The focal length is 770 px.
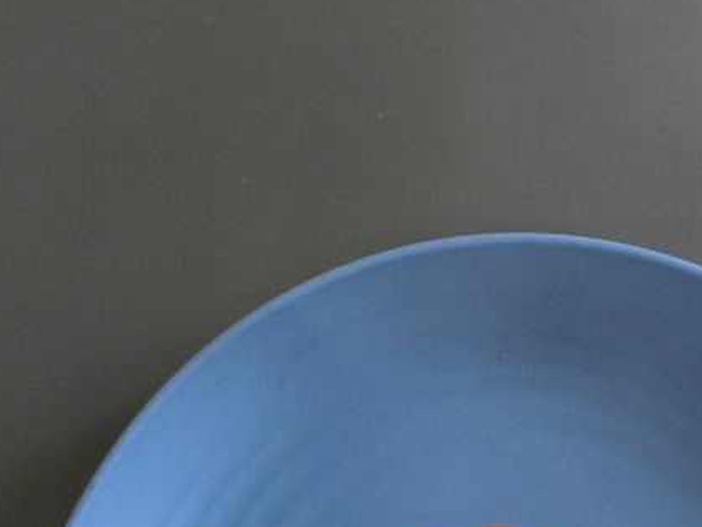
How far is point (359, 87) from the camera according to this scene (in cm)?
24.4

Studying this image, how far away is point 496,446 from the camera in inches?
7.96

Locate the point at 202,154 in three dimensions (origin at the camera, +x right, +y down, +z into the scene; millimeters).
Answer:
(-46, -34, 246)

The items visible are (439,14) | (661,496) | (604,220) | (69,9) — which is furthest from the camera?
(69,9)

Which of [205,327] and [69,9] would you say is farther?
[69,9]

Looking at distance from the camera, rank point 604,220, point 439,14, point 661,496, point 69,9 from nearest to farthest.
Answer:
point 661,496
point 604,220
point 439,14
point 69,9

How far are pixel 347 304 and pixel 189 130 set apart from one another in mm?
87

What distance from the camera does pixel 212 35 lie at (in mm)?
258

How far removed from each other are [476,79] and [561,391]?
9.9 centimetres

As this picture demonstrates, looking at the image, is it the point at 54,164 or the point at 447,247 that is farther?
the point at 54,164

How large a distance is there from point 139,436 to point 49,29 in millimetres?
151

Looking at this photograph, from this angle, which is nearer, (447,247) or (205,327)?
(447,247)

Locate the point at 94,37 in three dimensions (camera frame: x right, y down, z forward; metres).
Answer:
(-0.084, -0.074, 0.265)

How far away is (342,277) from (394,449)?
0.163ft

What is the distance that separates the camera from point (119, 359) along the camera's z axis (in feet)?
0.758

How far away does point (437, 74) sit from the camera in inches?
9.47

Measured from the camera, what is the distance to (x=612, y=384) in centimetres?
19.8

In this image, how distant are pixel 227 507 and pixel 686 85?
0.178 meters

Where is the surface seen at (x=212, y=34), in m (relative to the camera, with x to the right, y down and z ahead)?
(-0.044, -0.074, 0.258)

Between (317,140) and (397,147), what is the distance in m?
0.025

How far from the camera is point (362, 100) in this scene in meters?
0.242

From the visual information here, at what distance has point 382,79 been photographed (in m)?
0.243

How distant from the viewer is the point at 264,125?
9.65 inches
